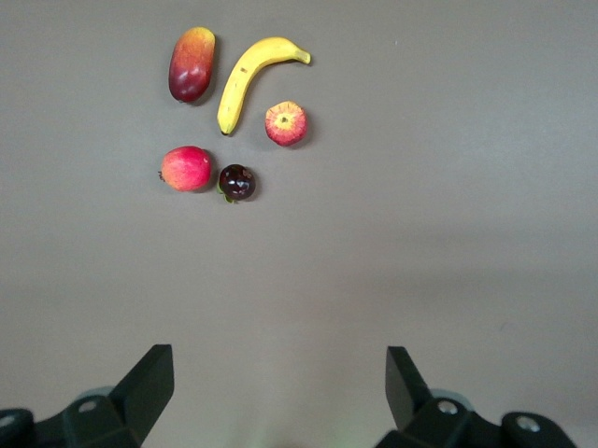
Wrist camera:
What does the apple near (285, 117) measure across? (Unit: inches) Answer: Approximately 2.5in
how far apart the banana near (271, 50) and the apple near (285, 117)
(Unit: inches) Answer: Approximately 4.6in
